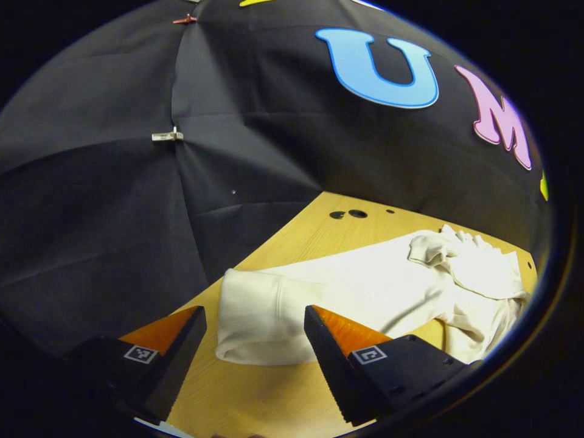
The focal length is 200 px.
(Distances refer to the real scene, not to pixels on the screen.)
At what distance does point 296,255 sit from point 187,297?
1.587ft

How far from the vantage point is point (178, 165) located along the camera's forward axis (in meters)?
0.46

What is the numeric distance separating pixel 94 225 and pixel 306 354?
508mm

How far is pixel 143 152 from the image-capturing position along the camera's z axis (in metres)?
0.36

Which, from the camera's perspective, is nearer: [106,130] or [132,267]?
[106,130]

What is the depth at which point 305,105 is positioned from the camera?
460 mm

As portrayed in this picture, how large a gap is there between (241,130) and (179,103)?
213 millimetres

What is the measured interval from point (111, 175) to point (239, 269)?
15.40 inches

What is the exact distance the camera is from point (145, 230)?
0.40m

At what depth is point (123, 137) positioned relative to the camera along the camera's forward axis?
11.50 inches

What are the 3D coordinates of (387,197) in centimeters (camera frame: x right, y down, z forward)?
(30.5, -7.7, 56.1)

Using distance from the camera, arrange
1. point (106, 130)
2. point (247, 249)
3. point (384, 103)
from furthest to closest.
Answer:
1. point (247, 249)
2. point (384, 103)
3. point (106, 130)

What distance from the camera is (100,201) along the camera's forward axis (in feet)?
0.92

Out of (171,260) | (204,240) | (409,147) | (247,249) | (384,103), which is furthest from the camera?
(247,249)

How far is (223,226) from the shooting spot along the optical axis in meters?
0.59

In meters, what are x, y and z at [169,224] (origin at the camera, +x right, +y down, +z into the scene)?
(-0.337, 0.015, 0.462)

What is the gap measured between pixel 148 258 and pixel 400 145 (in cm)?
77.3

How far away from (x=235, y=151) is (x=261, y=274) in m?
0.44

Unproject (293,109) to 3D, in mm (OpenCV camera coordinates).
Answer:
(19, -354, 477)

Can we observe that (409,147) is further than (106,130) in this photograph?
Yes

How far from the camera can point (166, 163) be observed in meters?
0.42

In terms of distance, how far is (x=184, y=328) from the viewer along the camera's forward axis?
9.2cm

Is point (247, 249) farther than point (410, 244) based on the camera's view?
Yes
